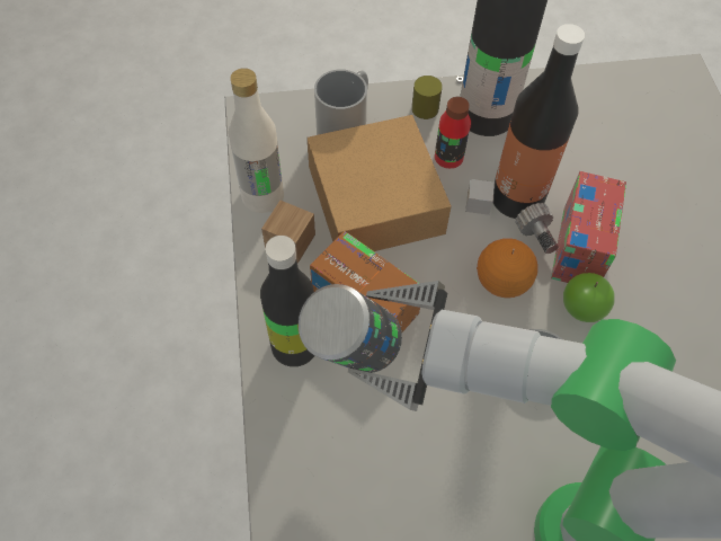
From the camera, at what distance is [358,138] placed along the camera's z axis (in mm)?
1047

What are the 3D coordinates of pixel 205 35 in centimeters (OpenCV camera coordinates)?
(-47.4, -71.9, 233.0)

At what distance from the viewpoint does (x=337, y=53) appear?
2298mm

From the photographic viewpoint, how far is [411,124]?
1061 millimetres

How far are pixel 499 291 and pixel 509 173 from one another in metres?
0.159

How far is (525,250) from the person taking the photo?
3.146 feet

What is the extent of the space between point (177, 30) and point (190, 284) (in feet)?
2.965

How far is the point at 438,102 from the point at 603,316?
40.5 cm

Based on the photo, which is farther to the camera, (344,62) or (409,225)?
(344,62)

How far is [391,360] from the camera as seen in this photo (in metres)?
0.803

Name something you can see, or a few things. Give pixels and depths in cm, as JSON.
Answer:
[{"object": "bottle", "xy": [285, 302], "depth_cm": 81.6}, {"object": "cube", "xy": [291, 227], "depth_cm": 99.3}]

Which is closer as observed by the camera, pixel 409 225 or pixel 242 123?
pixel 242 123

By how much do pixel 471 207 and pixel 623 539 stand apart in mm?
514

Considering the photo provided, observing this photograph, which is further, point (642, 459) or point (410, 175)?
point (410, 175)

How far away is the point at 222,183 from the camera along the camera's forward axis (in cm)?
204.8

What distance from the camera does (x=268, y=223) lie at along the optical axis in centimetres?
99.5

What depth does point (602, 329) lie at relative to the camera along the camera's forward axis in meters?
0.678

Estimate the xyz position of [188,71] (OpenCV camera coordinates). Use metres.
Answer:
(-0.509, -0.589, 2.253)
